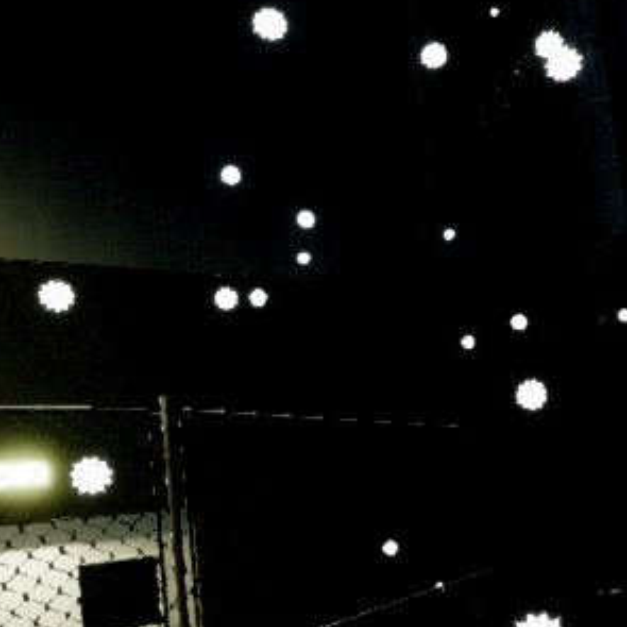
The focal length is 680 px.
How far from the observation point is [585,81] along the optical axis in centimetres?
856

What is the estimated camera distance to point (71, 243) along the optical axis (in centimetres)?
759

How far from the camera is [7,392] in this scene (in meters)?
6.96

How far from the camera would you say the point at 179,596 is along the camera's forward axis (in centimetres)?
399

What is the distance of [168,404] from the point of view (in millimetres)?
4323
